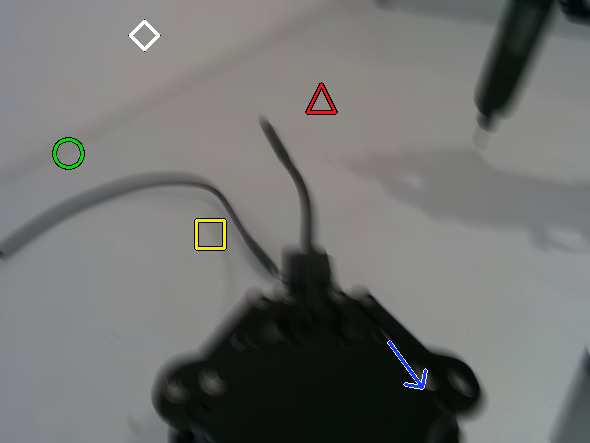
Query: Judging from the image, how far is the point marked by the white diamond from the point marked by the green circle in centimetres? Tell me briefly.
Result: Best guess: 17.2 centimeters.
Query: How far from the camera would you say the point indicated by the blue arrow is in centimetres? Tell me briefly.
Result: Close to 9.4 centimeters.
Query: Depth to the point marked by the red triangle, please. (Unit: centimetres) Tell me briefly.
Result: Maybe 44.9 centimeters.
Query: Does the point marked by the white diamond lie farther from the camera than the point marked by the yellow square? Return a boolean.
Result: true
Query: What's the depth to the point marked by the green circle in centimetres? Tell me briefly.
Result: Its depth is about 40.7 centimeters.
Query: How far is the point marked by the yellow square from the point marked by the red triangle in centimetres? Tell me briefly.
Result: Somewhere around 24.2 centimeters.
